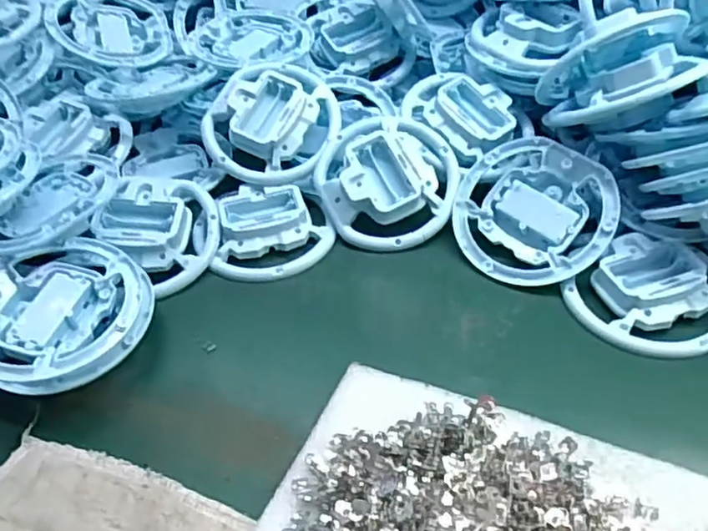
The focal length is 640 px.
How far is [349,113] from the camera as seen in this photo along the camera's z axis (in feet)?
1.678

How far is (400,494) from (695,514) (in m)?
0.139

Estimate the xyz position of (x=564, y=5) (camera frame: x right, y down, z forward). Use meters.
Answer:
(0.167, -0.206, 0.510)

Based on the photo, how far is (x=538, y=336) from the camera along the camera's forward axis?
0.391 m

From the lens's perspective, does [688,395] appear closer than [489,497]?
No

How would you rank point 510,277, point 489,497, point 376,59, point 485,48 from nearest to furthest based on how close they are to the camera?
point 489,497 → point 510,277 → point 485,48 → point 376,59

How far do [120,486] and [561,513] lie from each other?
8.55 inches

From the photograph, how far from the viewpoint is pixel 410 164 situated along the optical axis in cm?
45.1

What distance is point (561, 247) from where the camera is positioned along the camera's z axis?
16.74 inches

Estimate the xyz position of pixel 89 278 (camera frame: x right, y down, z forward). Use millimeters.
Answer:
(-167, 8, 407)

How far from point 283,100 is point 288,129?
2.9 cm

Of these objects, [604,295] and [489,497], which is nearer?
[489,497]

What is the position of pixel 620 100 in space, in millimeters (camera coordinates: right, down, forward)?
(171, -106, 412)

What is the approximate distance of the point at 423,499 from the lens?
0.290 metres

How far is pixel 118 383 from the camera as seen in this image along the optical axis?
0.384 m

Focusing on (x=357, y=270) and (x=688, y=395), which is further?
(x=357, y=270)

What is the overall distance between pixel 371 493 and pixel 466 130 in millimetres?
285

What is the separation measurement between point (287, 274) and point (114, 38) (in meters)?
0.299

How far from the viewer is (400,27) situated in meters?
0.552

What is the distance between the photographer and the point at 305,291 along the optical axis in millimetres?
433

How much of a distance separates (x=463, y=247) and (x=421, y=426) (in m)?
0.153

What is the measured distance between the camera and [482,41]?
512mm

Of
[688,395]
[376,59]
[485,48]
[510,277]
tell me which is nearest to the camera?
[688,395]
